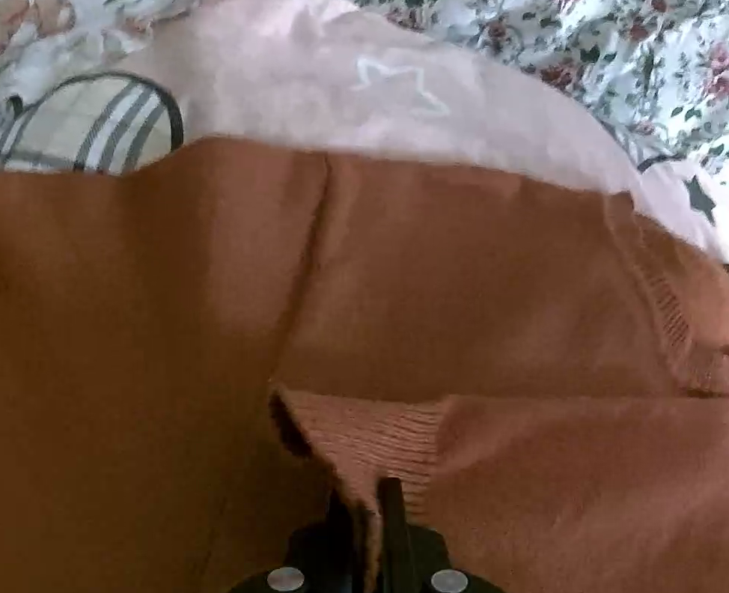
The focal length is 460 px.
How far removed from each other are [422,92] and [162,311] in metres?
0.188

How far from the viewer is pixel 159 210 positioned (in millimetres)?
156

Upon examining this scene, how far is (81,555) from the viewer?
99mm

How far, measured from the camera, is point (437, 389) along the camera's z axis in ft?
0.506

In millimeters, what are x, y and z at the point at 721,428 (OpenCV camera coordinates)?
(188, 60, 182)

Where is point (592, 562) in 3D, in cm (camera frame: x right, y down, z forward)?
(8.3, 9.2, 13.1)

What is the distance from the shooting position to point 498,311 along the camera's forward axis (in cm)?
17.5

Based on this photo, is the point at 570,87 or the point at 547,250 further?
the point at 570,87

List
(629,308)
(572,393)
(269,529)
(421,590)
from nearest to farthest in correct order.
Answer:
1. (421,590)
2. (269,529)
3. (572,393)
4. (629,308)

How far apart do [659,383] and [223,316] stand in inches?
7.60

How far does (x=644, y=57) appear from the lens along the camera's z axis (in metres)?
0.265

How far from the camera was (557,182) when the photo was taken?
241mm

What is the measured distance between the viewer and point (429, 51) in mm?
276

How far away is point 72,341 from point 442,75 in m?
0.246

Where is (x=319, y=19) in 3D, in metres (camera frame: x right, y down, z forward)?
(-0.028, -0.183, 0.262)

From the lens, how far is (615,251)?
208 mm

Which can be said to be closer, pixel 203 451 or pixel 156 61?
pixel 203 451

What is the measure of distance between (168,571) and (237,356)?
0.069m

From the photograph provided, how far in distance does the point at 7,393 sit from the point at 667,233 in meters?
0.325

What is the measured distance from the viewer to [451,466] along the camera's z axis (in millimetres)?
137

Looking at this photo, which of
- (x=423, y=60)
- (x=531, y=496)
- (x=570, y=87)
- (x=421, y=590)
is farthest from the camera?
(x=570, y=87)

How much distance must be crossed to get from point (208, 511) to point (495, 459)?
0.306ft

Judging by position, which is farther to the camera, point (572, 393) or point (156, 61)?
point (156, 61)
